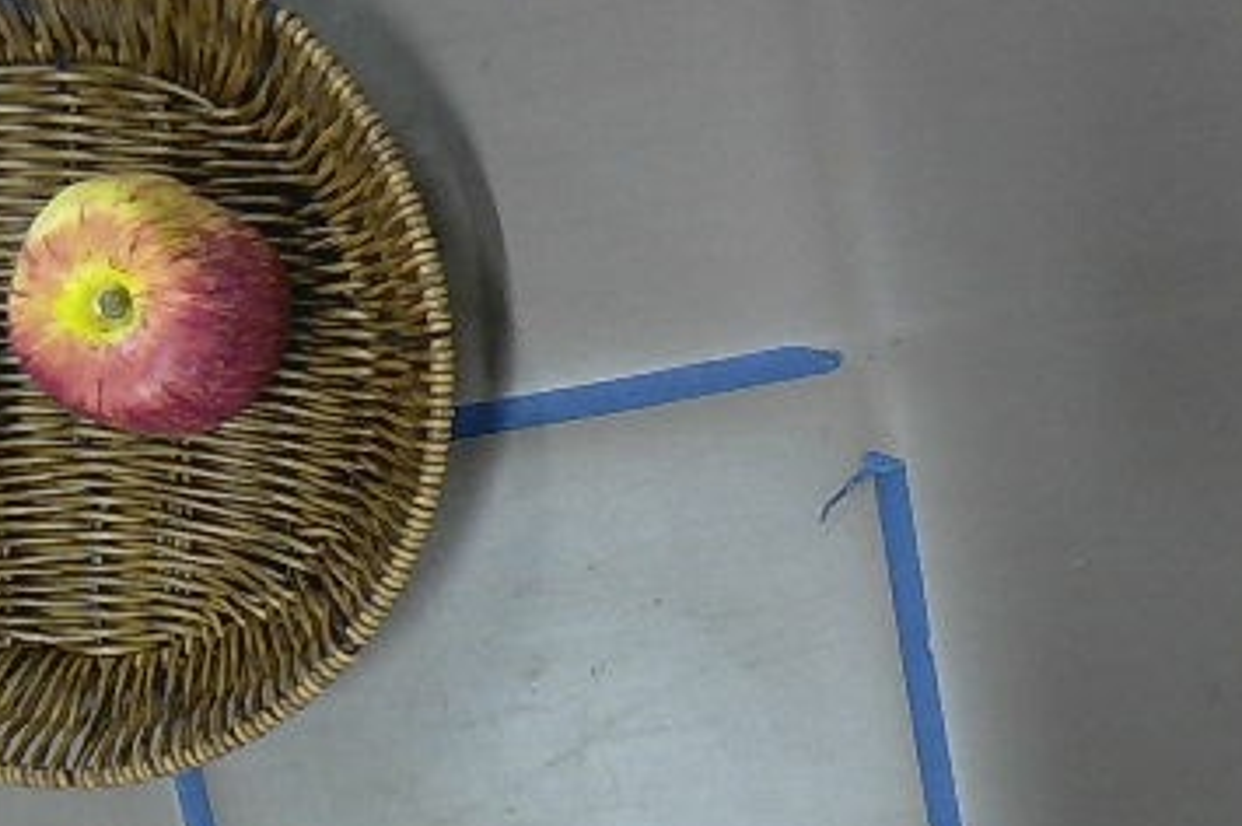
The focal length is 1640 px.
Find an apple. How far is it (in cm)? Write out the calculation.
Position in the image: (148, 306)
Endpoints: (112, 421), (188, 191)
Span in the image = sqrt((188 - 112)**2 + (421 - 191)**2) = 242 px
Physical span ~ 6.5 cm
Depth = focal length * physical span / span in the image = 1640 * 6.5 / 242 = 44.0 cm
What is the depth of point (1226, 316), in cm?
47.7
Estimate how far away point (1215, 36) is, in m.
0.463
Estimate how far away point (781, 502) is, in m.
0.497
